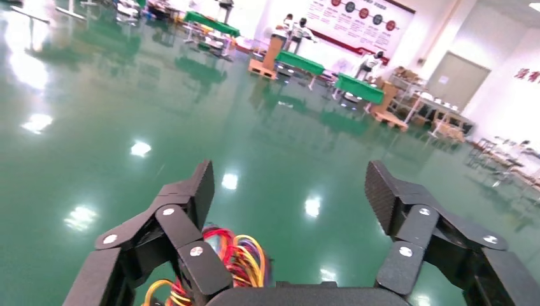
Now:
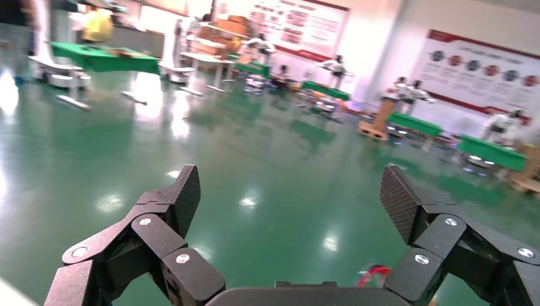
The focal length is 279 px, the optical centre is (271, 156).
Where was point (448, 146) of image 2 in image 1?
[329, 84]
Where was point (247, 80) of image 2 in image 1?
[117, 6]
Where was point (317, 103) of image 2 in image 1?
[205, 39]
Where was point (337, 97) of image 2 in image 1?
[227, 33]
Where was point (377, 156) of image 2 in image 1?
[268, 95]
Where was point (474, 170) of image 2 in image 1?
[348, 105]
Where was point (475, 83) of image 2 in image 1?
[351, 24]
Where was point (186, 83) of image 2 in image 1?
[22, 3]
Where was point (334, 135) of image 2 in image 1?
[225, 74]
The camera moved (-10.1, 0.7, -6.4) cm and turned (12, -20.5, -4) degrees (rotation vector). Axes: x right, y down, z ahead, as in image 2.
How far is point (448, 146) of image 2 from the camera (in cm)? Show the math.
In image 1: (329, 84)
Lens distortion: small
Without the rotation = (329, 84) rotated by (-12, 20.5, 4) degrees = (447, 147)
Shift in x = 447 − 448 = -1 px, too small to triangulate
Depth by eye ≈ 592.4 cm
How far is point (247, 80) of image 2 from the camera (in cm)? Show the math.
In image 1: (117, 6)
Lens distortion: small
Without the rotation = (117, 6) rotated by (-12, 20.5, 4) degrees = (244, 81)
Shift in x = 244 − 247 = -3 px, too small to triangulate
Depth by eye ≈ 709.2 cm
